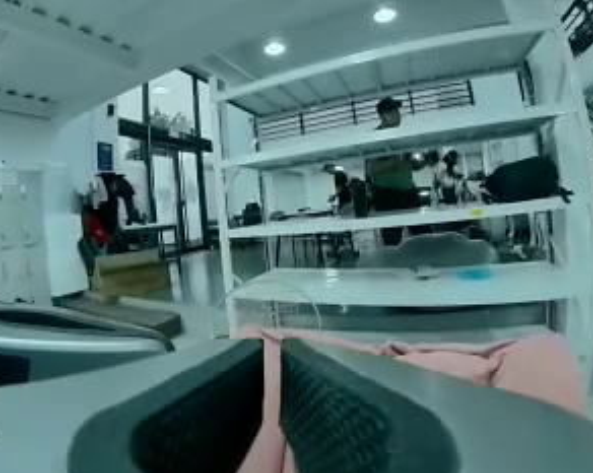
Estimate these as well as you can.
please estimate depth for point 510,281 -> 1.54 m
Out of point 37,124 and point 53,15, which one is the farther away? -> point 37,124
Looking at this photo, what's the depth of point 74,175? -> 3.62 m
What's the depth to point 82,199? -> 3.71 m
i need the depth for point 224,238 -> 1.85 m
